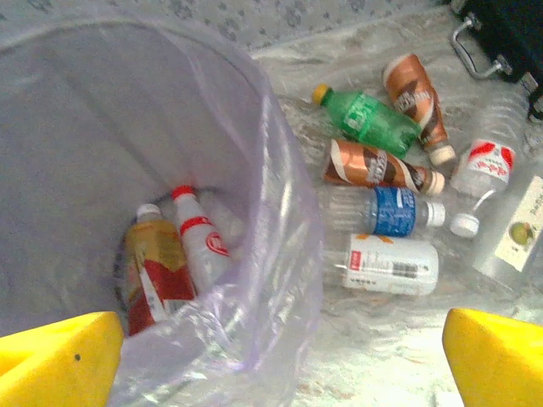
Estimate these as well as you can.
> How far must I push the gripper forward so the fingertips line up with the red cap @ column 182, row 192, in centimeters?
Looks like 36 cm.
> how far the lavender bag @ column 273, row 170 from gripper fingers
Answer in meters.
The gap is 0.09 m.
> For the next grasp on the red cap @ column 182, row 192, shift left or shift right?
Left, no doubt.
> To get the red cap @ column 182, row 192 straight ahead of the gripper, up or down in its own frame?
The gripper should go down.
